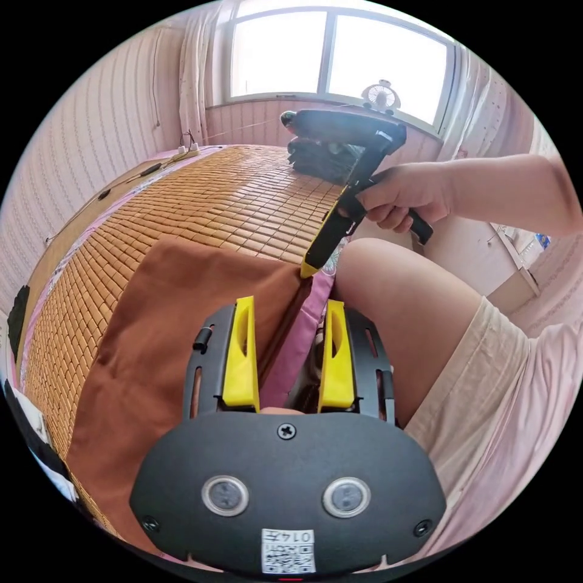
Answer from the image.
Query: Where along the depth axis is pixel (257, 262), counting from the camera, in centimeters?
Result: Roughly 23.3 cm
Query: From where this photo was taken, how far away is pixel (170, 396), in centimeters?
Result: Roughly 14.3 cm
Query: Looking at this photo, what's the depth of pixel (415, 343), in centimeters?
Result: Roughly 15.9 cm
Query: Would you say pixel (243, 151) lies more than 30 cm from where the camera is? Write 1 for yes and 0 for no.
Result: 1
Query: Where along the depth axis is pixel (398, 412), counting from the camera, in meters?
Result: Roughly 0.160 m
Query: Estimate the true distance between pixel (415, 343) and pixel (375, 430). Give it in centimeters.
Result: Roughly 16.0 cm
